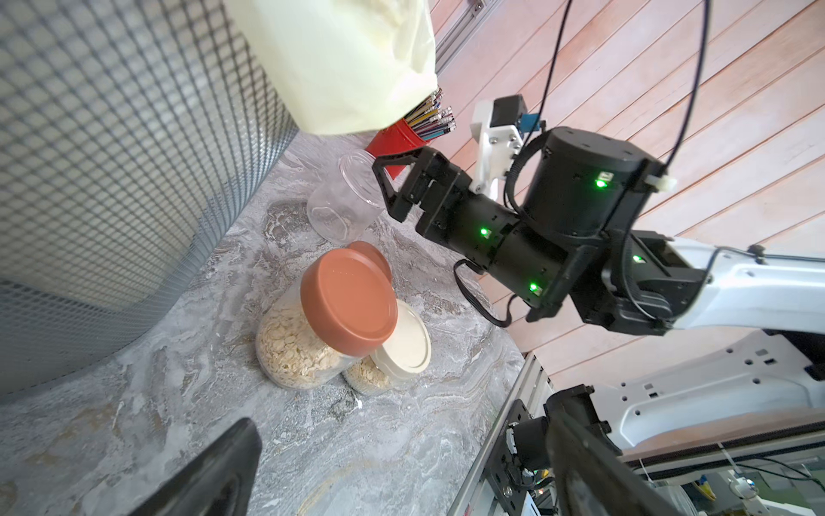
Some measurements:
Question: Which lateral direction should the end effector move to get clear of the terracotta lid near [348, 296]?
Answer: right

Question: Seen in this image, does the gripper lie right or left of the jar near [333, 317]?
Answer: right

